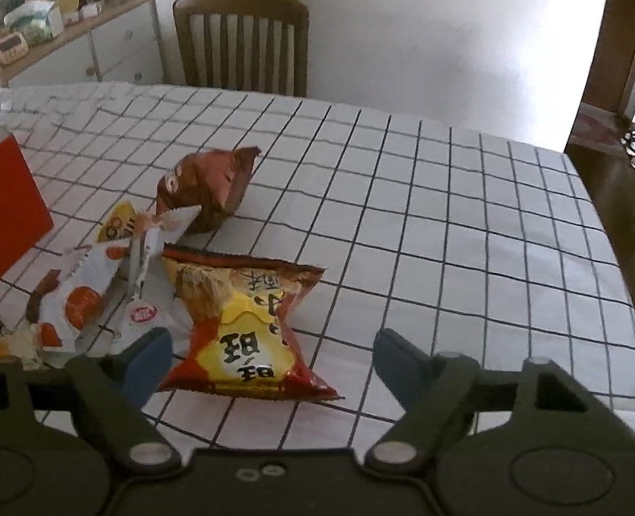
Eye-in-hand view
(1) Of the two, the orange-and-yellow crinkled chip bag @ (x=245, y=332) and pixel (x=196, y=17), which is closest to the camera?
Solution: The orange-and-yellow crinkled chip bag @ (x=245, y=332).
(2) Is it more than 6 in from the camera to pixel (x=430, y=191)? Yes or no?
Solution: yes
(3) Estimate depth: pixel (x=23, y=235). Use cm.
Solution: The camera is 30.2 cm from pixel (x=23, y=235).
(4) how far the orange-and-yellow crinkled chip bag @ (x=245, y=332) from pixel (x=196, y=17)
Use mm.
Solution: 1111 mm
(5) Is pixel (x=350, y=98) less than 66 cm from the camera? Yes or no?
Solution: no
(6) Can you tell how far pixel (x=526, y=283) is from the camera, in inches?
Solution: Maybe 12.1 in.
